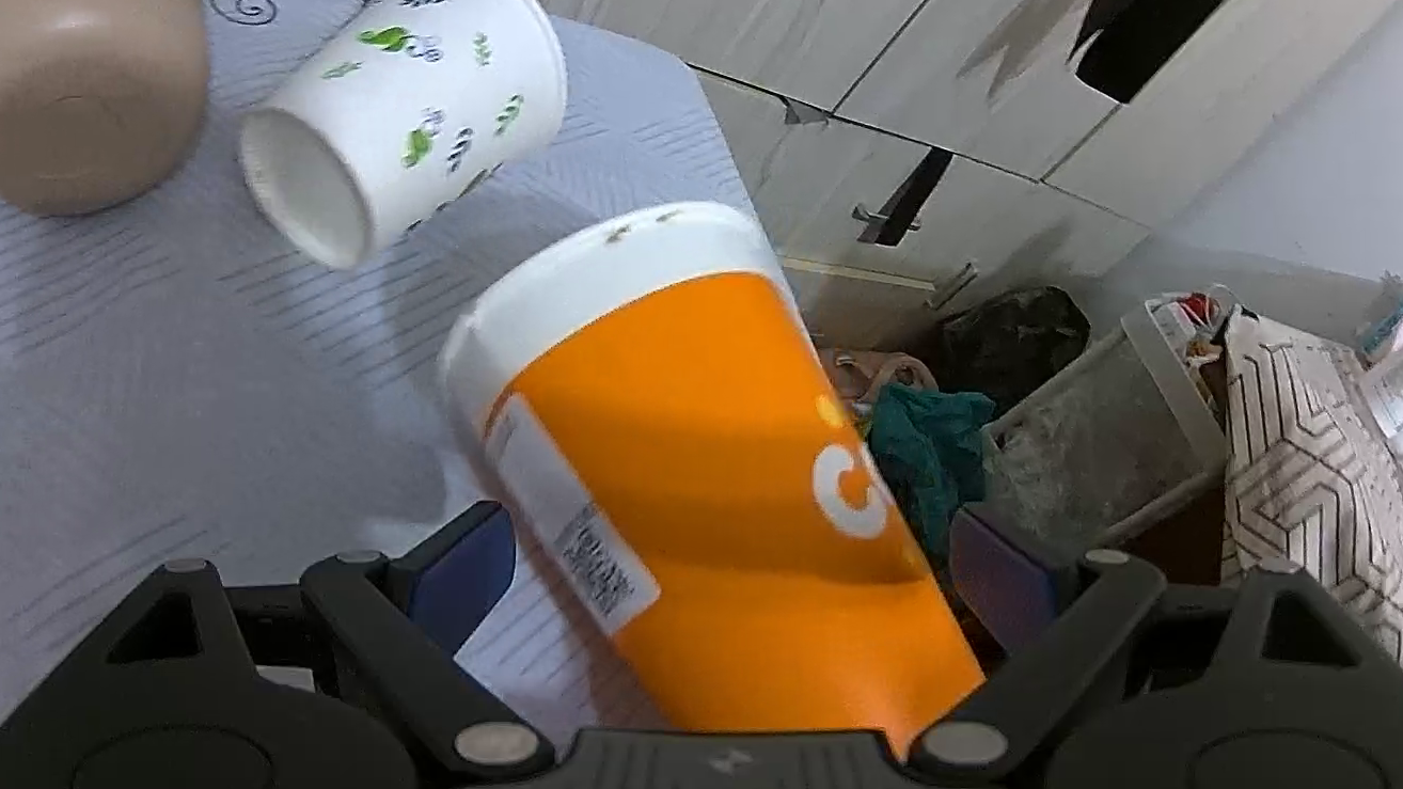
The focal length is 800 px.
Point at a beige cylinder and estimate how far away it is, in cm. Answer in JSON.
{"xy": [77, 69], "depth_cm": 12.6}
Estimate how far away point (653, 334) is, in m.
0.151
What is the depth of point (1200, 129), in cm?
94.9
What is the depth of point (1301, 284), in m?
0.963
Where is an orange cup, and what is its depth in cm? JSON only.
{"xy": [647, 397], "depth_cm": 14.9}
